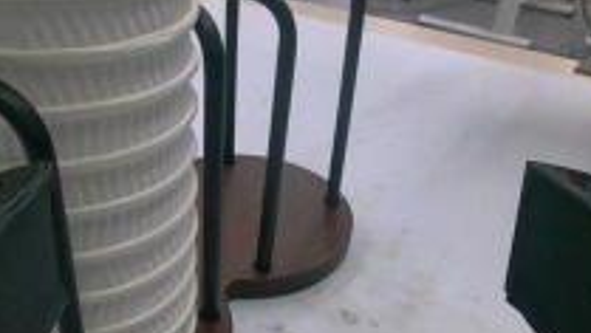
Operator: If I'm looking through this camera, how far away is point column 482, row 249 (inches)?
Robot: It's 12.3 in away.
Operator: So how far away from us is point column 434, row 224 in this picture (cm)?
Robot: The camera is 32.8 cm from point column 434, row 224.
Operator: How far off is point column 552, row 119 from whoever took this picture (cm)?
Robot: About 46.3 cm.
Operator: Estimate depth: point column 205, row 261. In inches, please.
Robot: It's about 8.7 in away.
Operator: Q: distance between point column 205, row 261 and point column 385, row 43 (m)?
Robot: I get 0.408 m.
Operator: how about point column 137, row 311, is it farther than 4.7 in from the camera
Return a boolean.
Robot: True
